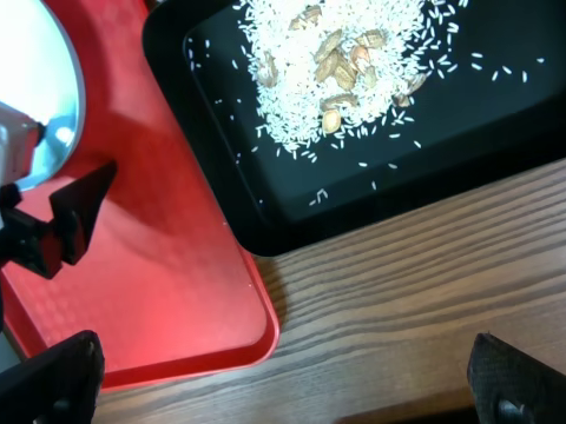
Which one is less deep in the scene, the spot at pixel <169, 63> or the spot at pixel <96, 303>?
Answer:
spot at pixel <169, 63>
Which one is less deep in the scene, the spot at pixel <4, 404> or the spot at pixel <321, 186>?
Answer:
spot at pixel <4, 404>
Which one is less deep in the scene, the spot at pixel <4, 64> or the spot at pixel <530, 193>?
Answer:
spot at pixel <530, 193>
The spot at pixel <327, 66> is how far from the camera in cm? Number only.
Answer:
26.1
